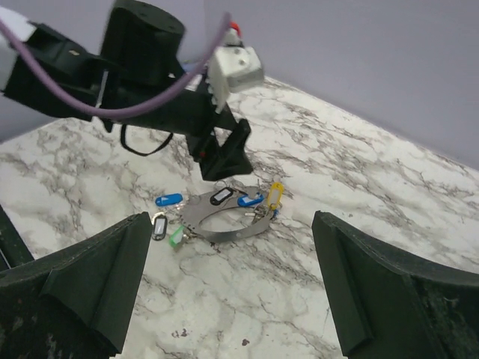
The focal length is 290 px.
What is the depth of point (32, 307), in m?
0.067
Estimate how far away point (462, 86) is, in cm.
55.0
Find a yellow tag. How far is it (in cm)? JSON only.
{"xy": [277, 188], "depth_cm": 51.0}
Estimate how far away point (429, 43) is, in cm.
55.1
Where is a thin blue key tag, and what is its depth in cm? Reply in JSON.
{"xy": [245, 201], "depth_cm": 52.1}
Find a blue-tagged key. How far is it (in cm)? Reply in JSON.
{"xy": [167, 200], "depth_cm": 52.5}
